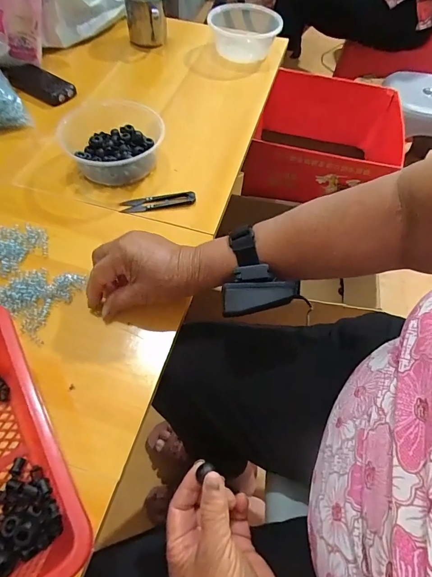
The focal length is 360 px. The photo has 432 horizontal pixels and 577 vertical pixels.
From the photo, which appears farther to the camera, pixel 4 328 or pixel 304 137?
pixel 304 137

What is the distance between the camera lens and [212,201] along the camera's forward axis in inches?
31.21

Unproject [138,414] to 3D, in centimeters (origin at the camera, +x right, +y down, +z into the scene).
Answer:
(-7.5, 12.2, 34.5)

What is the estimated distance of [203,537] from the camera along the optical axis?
0.911 feet

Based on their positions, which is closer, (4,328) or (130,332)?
(4,328)

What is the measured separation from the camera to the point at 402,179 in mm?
298

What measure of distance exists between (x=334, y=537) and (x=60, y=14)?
0.870m

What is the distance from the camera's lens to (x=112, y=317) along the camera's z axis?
38.9cm

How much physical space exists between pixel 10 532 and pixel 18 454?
6.0 centimetres

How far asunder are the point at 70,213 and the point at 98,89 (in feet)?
1.055

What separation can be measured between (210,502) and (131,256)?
0.227 meters

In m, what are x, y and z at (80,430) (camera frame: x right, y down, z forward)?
(-0.127, 0.132, 0.331)

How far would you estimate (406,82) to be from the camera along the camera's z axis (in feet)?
3.567

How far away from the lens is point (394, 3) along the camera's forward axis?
1.125m

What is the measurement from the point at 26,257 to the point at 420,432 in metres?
0.430

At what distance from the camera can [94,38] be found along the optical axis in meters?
0.699

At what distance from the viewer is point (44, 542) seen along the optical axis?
27.2 cm

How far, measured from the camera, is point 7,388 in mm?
343

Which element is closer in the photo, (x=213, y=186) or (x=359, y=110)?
(x=213, y=186)

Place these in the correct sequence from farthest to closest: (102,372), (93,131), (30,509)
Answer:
(93,131)
(102,372)
(30,509)

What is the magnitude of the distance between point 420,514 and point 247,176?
791 millimetres

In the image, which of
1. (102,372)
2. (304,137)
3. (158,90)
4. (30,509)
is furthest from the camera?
(304,137)

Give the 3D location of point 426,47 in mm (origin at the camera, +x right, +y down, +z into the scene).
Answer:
(766, -876, 1293)
